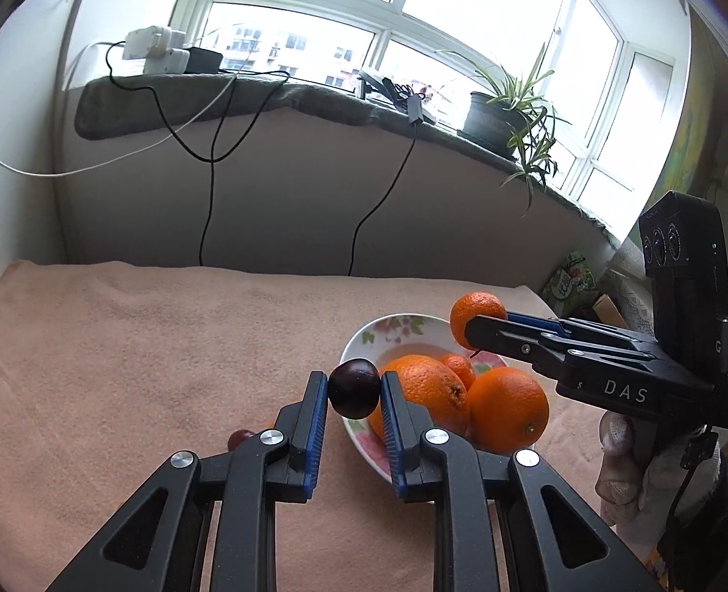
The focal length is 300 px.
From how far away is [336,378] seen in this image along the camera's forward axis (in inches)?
4.45

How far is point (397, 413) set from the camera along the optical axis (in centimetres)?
8.8

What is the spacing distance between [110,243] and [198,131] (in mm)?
218

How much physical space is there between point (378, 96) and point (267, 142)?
50.8 cm

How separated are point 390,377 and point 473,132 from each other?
23.25 inches

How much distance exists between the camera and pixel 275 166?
35.5cm

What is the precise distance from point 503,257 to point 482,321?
57.3cm

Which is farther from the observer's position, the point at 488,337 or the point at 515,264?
the point at 515,264

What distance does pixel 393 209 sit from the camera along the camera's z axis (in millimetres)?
463

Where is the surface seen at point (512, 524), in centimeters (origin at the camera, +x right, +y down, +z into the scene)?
(3.8, 5.6, 5.1)

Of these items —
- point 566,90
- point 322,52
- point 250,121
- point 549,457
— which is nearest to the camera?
point 549,457

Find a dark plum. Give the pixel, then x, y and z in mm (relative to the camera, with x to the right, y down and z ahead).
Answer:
[354, 389], at (-4, 35, 110)

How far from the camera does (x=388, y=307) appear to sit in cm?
32.4

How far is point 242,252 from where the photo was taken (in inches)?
16.35

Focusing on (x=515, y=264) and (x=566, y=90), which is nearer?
(x=515, y=264)

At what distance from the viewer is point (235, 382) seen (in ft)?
0.645

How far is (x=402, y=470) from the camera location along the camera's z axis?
0.223 ft

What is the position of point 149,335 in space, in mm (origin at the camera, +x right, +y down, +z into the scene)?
(-172, 31, 193)
